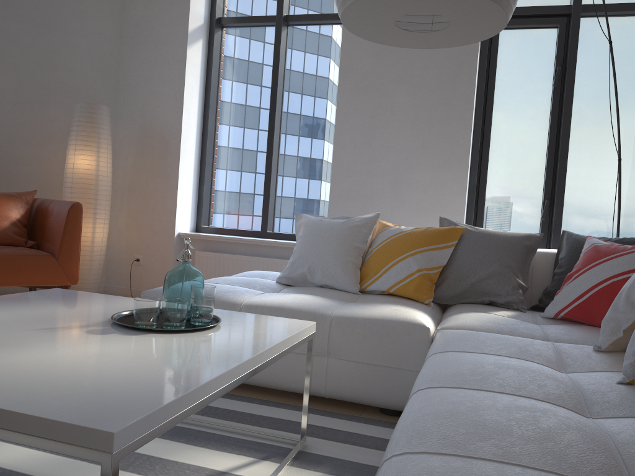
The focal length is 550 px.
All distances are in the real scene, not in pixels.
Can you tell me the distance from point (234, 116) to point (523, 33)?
2463 millimetres

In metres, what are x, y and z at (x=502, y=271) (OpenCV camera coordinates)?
(0.91, 0.17, 2.70)

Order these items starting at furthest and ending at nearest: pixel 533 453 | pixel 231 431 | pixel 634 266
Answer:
pixel 634 266 > pixel 231 431 > pixel 533 453

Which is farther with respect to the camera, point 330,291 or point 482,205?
point 482,205

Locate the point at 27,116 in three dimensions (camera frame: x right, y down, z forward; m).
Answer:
(-2.32, -0.97, 4.39)

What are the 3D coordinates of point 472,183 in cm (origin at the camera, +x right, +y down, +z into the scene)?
(119, -42, 420)

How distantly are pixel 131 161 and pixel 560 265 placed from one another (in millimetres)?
3478

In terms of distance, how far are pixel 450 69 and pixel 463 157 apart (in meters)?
0.63

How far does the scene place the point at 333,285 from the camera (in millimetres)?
2881

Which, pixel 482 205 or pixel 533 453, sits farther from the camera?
pixel 482 205

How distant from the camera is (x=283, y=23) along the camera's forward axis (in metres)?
4.64

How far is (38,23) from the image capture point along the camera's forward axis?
439 centimetres

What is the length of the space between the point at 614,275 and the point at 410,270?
895mm

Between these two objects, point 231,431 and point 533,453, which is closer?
point 533,453

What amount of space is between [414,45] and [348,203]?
7.07 feet

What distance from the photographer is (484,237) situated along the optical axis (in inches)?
111

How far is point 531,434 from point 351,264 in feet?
6.24

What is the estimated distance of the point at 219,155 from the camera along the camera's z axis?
16.2 feet

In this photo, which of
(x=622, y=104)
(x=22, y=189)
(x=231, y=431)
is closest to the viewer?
(x=231, y=431)

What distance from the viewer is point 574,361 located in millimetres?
1705

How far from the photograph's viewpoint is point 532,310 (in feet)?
9.26

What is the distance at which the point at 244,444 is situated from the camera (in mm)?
1880

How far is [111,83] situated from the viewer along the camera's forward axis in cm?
467
